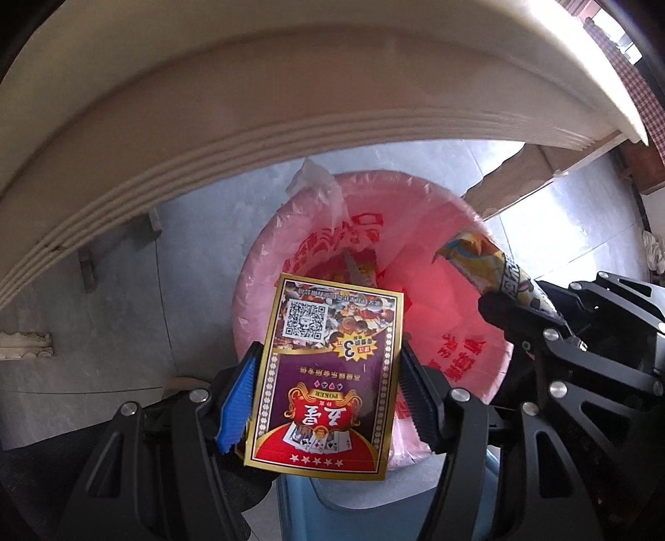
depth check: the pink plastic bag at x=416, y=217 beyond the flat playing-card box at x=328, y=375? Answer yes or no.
Yes

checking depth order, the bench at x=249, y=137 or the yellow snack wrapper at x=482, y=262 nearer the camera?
the bench

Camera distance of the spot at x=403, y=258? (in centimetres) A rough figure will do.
Approximately 33 cm.

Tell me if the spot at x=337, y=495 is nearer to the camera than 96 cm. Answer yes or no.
Yes

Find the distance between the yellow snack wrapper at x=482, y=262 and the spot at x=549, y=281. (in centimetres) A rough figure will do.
I get 70 cm.

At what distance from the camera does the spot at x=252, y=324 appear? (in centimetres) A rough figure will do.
The depth is 19 cm.

